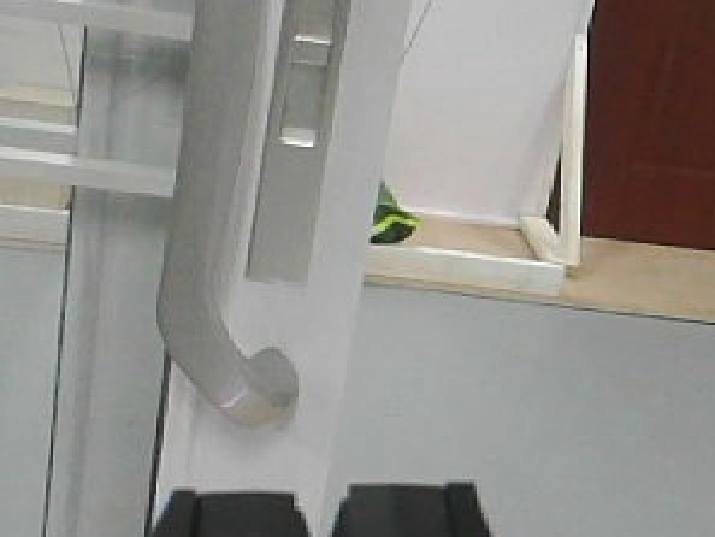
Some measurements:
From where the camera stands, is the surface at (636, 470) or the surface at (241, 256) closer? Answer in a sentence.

Of the surface at (636, 470) and the surface at (241, 256), nearest the camera position is the surface at (241, 256).

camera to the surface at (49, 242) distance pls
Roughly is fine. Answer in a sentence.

The distance between the lens and the surface at (49, 242) is 50 cm.

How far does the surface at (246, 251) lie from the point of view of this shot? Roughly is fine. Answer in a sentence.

The z-distance from the camera to the surface at (246, 251) is 49 cm.

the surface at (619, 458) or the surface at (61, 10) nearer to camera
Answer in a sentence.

Comparing the surface at (619, 458) and the surface at (61, 10), the smaller distance from the camera belongs to the surface at (61, 10).

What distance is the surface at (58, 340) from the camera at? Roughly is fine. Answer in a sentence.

Looking through the camera, the surface at (58, 340) is about 51 cm away.

